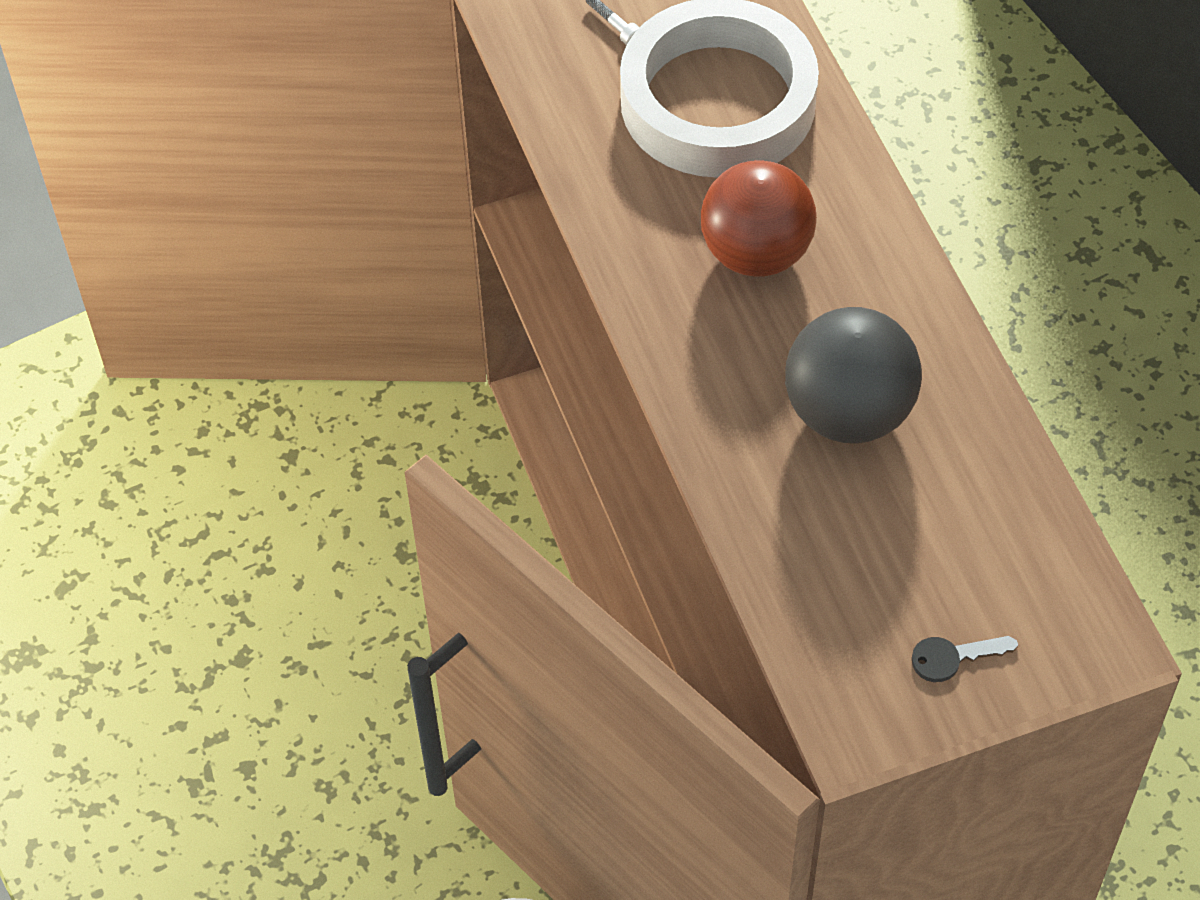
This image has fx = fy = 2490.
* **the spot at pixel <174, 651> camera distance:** 1.55 meters
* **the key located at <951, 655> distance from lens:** 1.12 meters
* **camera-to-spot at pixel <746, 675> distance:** 1.32 meters
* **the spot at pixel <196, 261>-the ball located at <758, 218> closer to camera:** The ball located at <758, 218>
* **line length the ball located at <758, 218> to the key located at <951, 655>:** 0.23 meters
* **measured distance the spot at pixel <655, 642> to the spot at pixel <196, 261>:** 0.37 meters
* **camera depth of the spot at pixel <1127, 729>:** 1.14 meters
